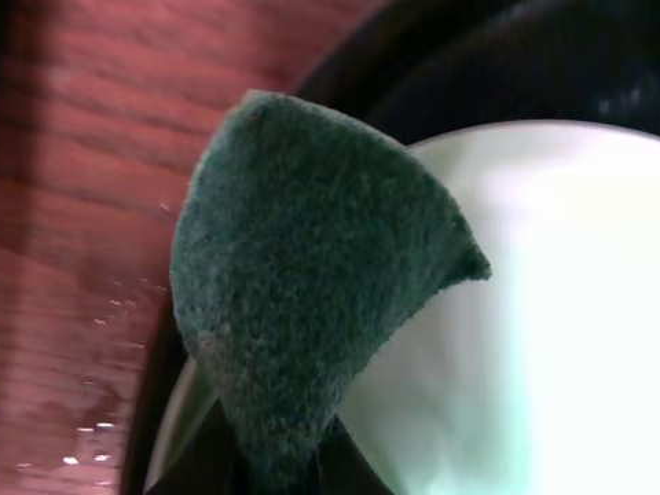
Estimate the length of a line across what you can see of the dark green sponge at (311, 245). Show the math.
True size ~ 5.1 cm
Endpoints: (200, 367), (402, 147)
Apparent size = sqrt((402 - 200)**2 + (367 - 147)**2) = 299 px
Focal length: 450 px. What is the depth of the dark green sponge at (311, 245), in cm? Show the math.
Distance = focal length * true size / apparent size = 450 * 5.1 / 299 = 7.7 cm
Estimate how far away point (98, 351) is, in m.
0.114
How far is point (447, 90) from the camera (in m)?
0.125
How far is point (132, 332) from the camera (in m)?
0.115
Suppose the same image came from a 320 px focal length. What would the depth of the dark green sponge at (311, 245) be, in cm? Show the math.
Distance = focal length * true size / apparent size = 320 * 5.1 / 299 = 5.5 cm
